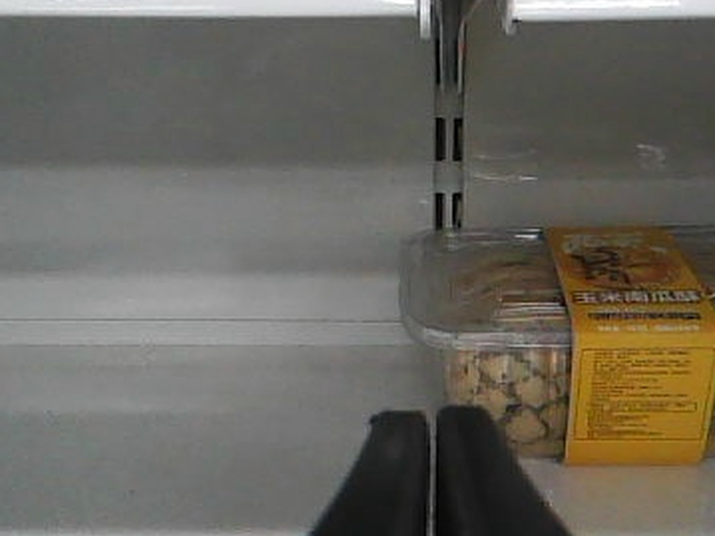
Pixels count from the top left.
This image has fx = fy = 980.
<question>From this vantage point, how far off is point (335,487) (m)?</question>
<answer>0.518</answer>
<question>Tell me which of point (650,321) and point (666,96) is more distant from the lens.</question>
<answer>point (666,96)</answer>
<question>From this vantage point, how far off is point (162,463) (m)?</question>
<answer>0.547</answer>
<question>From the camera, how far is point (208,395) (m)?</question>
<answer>0.613</answer>
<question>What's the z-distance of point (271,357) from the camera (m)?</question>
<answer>0.652</answer>
